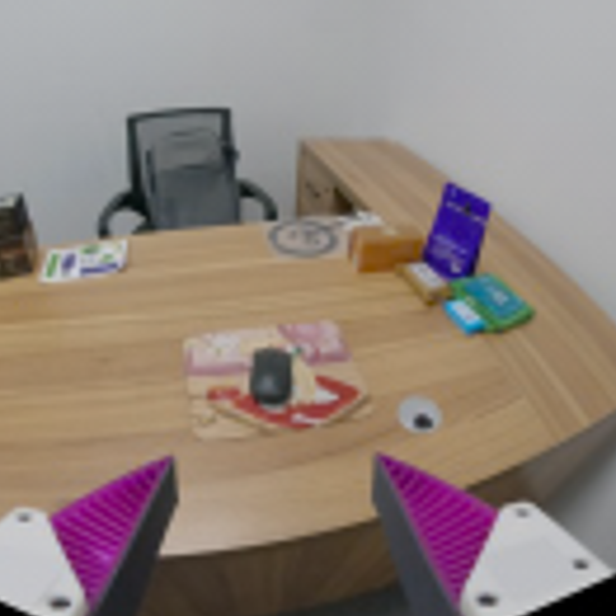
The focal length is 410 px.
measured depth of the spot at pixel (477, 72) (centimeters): 116.4
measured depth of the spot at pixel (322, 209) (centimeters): 151.9
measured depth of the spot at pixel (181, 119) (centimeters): 144.0
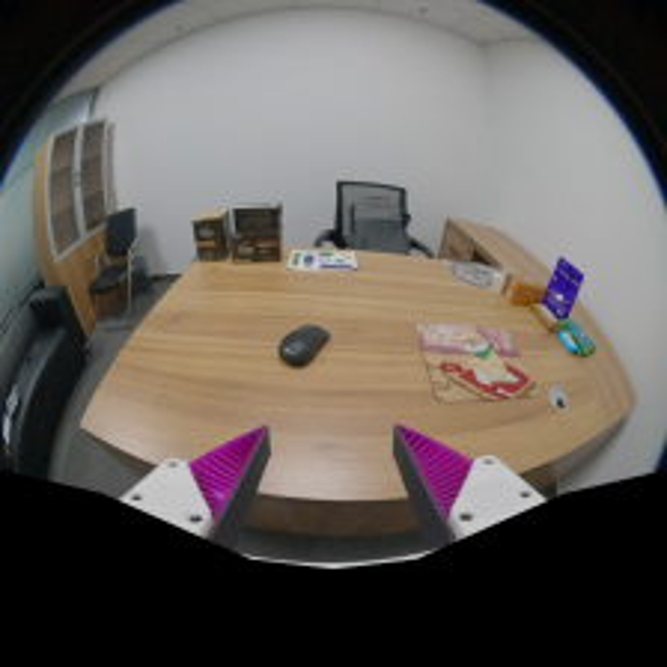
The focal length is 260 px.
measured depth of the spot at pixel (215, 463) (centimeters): 10.7
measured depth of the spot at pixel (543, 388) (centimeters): 41.3
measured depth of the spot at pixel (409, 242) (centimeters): 135.3
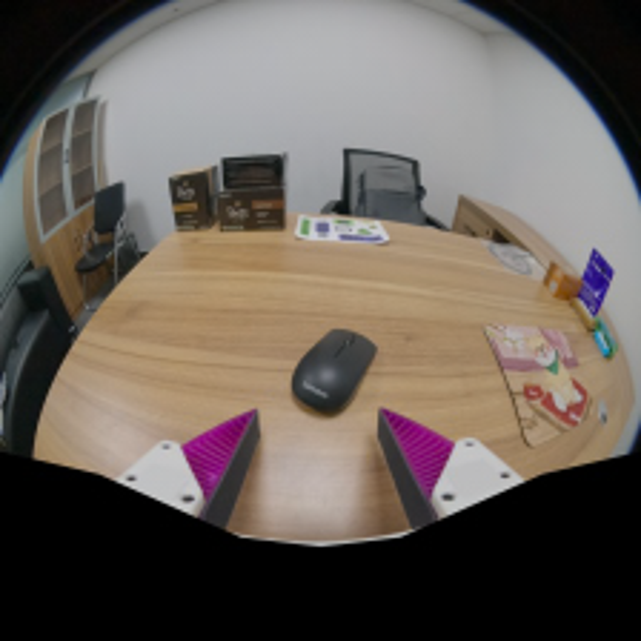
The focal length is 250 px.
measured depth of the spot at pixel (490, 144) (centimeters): 112.1
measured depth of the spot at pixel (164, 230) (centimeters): 168.8
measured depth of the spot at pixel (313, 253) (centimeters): 44.3
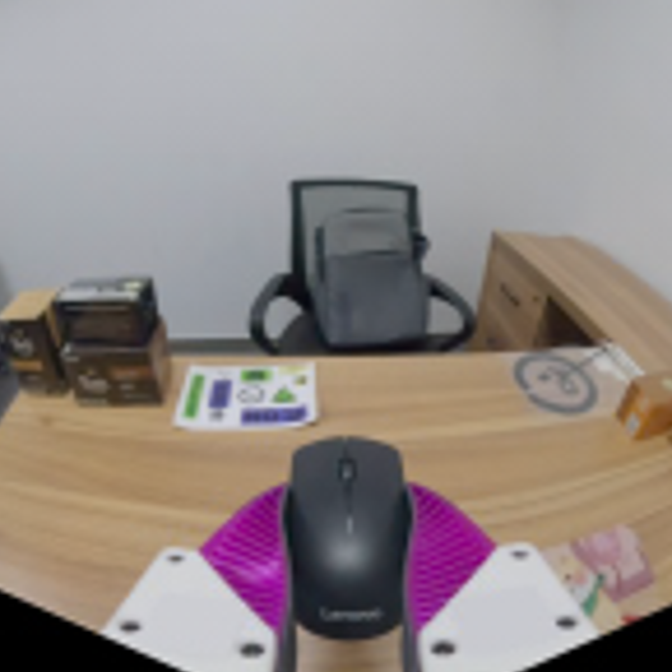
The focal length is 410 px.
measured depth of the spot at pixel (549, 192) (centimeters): 160.5
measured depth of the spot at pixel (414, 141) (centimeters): 148.2
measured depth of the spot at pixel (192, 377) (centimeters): 59.6
